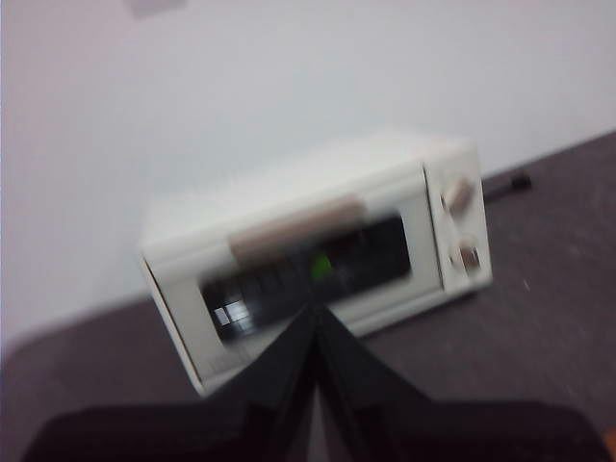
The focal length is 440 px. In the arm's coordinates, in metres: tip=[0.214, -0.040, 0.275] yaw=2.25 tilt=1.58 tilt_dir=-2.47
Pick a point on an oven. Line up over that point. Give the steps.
Oven: pixel (318, 254)
Where the gripper would land: below the picture
Gap right in the picture ≈ -0.025 m
Gap up in the picture ≈ 0.318 m
Picture right, in the arm's axes = (cos(yaw), sin(yaw)) = (cos(2.25), sin(2.25)) = (-0.628, 0.778)
Picture up, in the arm's axes = (-sin(yaw), cos(yaw)) = (-0.778, -0.628)
Move = gap right · picture right + gap up · picture up = -0.025 · (-0.628, 0.778) + 0.318 · (-0.778, -0.628) = (-0.232, -0.219) m
Target = tip + move = (0.214, -0.040) + (-0.232, -0.219) = (-0.018, -0.259) m
Distance to move = √((-0.232)² + (-0.219)²) = 0.319 m
Lined up to begin with (within 0.02 m)? 0.319 ≥ 0.02, so no
